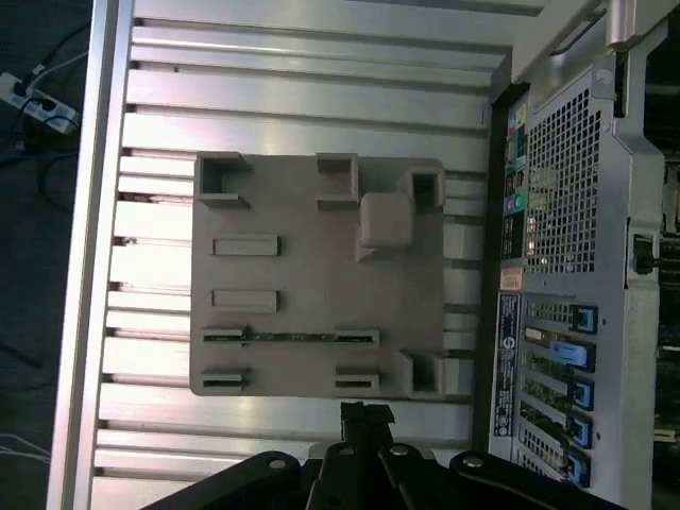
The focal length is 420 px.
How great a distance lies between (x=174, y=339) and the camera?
365mm

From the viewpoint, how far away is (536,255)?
297 millimetres

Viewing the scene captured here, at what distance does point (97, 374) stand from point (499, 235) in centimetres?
36.6

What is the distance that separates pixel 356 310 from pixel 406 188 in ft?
0.361

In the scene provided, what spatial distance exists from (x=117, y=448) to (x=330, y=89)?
1.202 ft

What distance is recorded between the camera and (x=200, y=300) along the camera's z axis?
1.171 feet

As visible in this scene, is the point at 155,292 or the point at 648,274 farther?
the point at 155,292

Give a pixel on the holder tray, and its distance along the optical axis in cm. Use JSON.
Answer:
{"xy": [319, 271], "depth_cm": 36.0}

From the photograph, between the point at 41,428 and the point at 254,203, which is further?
the point at 41,428

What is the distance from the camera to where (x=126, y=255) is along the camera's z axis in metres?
0.365

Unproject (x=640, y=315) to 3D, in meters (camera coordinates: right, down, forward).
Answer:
(0.147, 0.026, 0.203)

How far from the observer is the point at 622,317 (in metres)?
0.205

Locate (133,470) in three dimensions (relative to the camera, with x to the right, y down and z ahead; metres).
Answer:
(-0.178, 0.181, 0.361)

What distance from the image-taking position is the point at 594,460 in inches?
8.52

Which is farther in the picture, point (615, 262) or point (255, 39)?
point (255, 39)

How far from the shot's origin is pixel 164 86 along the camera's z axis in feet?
1.220

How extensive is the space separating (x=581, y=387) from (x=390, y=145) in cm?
24.2

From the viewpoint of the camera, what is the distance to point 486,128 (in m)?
0.377
